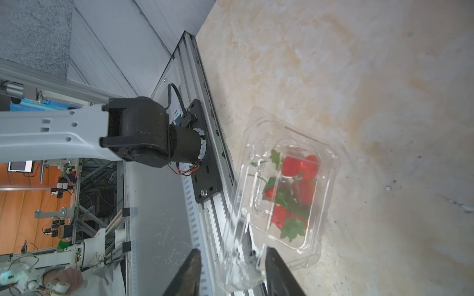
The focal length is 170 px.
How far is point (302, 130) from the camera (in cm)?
19.5
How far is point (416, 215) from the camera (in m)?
0.127
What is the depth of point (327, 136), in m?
0.175
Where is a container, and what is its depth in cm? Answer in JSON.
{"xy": [287, 170], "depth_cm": 20.2}
